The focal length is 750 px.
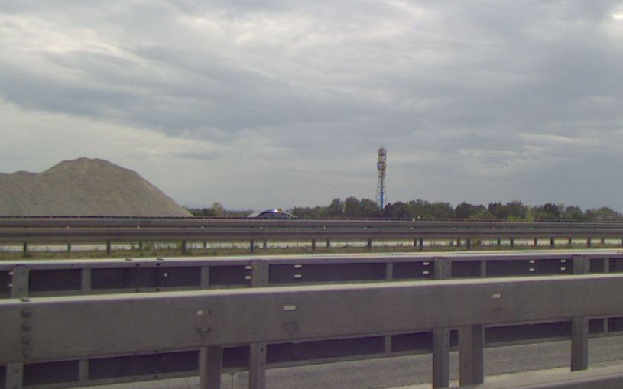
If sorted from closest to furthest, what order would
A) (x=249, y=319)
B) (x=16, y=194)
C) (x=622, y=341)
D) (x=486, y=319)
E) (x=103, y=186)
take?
(x=486, y=319) → (x=622, y=341) → (x=249, y=319) → (x=16, y=194) → (x=103, y=186)

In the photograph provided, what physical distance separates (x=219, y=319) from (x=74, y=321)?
1664 mm

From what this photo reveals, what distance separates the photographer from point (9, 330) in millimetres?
8453

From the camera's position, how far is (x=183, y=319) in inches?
364

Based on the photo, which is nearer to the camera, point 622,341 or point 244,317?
point 622,341

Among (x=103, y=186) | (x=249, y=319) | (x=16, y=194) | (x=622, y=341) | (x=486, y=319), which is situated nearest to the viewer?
(x=486, y=319)

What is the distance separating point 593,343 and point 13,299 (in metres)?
6.32

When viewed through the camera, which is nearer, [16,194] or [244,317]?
[244,317]

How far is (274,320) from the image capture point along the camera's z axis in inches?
365

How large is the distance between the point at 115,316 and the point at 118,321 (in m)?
0.34

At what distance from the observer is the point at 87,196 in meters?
79.3

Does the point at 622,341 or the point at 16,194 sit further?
the point at 16,194

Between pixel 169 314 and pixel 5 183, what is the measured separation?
73206mm

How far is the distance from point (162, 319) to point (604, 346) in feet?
16.7

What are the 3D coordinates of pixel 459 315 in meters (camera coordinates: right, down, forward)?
(0.63, 0.49, 3.14)

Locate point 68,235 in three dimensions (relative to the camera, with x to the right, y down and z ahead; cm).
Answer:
(-598, 96, 1905)

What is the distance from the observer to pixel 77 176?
268 feet

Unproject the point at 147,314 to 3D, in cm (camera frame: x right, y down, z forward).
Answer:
(-203, 144, 955)

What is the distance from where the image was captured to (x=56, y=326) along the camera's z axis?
859cm

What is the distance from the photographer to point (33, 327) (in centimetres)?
858

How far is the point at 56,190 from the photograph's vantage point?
7894 cm

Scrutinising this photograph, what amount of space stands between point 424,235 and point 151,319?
19358 millimetres

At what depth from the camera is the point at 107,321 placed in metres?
9.05
